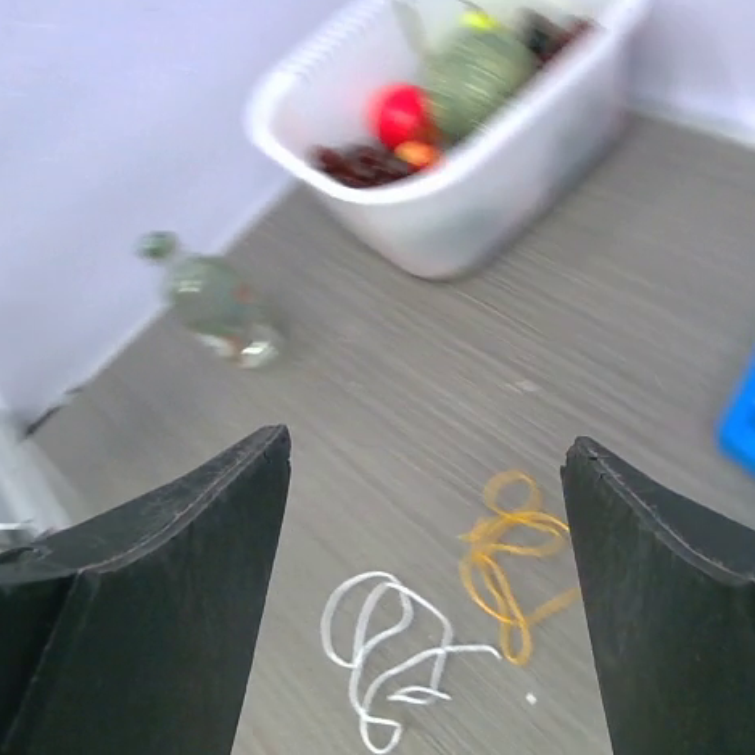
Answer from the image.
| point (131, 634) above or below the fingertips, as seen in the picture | below |
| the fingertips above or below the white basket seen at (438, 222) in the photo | below |
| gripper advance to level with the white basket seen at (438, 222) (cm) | 36 |
